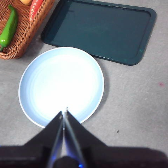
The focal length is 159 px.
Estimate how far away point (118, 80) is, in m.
0.356
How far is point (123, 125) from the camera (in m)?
0.319
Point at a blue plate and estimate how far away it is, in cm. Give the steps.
Position in the image: (61, 85)
Opposite edges: (18, 91), (104, 81)
Size in pixels = sqrt((104 - 18)^2 + (91 - 81)^2) = 87 px
Real size: about 19.6 cm
Distance = focal length * real size / size in pixels = 159 * 19.6 / 87 = 35.8 cm
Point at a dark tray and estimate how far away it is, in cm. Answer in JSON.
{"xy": [100, 29], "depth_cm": 41.1}
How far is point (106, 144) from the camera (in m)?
0.314
